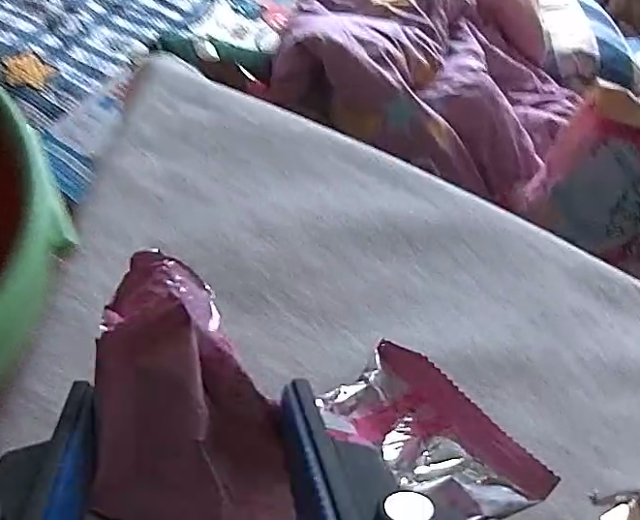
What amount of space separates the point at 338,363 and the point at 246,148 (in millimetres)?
147

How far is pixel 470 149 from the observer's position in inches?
40.86

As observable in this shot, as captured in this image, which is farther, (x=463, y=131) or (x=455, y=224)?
(x=463, y=131)

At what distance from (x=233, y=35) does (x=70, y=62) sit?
39.8 cm

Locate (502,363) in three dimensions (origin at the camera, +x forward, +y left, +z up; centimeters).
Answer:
(34.7, -11.2, -6.2)

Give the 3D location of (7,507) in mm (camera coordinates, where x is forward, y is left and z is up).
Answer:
(73, 44, -37)

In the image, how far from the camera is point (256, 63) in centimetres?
101.8

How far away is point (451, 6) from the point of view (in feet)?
4.222

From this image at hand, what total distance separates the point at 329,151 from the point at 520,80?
120.4cm

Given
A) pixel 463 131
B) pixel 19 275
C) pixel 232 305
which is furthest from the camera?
pixel 463 131

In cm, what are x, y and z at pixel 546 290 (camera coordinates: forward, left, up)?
(42.0, -16.9, -2.3)

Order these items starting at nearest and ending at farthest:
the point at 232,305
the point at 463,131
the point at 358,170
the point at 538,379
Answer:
the point at 232,305, the point at 538,379, the point at 358,170, the point at 463,131

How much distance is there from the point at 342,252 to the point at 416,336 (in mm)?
63

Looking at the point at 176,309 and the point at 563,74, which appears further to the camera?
the point at 563,74

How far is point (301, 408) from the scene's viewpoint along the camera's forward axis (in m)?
0.109

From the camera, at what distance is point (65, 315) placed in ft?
0.763

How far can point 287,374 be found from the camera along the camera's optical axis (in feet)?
0.884

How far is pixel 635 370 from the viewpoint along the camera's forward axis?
421 millimetres

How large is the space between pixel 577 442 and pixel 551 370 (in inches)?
2.02

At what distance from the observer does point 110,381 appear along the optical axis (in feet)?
0.348

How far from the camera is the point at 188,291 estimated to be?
0.119m

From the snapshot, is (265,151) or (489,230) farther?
(489,230)

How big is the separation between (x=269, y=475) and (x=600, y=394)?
34.2cm
